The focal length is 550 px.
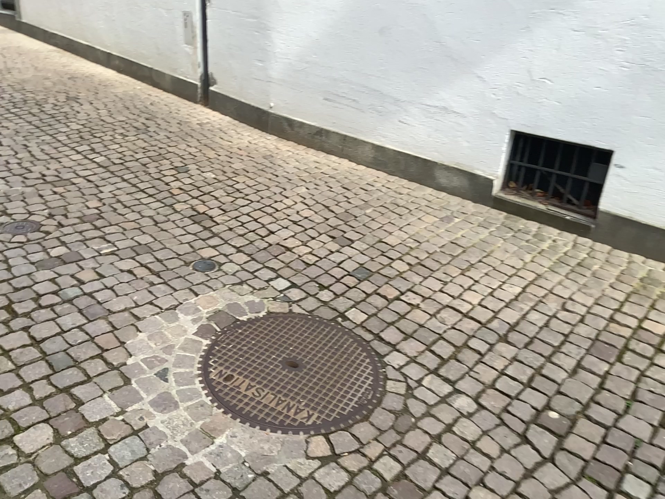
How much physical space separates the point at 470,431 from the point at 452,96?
2.31m

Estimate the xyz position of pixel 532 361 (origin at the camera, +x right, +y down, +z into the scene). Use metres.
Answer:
(0.86, 0.47, 2.32)

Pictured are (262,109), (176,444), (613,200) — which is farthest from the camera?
(262,109)

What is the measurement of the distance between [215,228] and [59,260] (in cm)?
84

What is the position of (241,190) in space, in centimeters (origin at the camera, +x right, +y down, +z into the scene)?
(-57, -40, 367)

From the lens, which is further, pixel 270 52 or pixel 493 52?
pixel 270 52

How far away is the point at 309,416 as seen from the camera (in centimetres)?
197

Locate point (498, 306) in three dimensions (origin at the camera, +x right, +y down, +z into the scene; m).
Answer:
(0.83, 0.27, 2.66)

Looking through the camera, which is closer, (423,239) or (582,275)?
(582,275)

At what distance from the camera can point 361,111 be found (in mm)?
4086

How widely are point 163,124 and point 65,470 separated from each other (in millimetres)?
3677

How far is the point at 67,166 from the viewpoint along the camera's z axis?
3795mm

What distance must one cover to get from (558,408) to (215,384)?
4.25 feet

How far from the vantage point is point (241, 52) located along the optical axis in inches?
187

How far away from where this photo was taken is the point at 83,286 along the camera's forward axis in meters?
2.49

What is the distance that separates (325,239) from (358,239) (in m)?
0.19

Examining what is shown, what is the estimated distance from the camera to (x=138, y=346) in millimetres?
2182

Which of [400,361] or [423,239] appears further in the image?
[423,239]

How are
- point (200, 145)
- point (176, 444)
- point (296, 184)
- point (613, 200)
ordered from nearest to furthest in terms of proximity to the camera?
point (176, 444)
point (613, 200)
point (296, 184)
point (200, 145)

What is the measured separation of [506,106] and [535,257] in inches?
37.8

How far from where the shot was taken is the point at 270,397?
2029mm

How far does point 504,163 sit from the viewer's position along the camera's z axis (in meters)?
3.48

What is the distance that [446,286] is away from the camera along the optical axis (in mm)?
2799
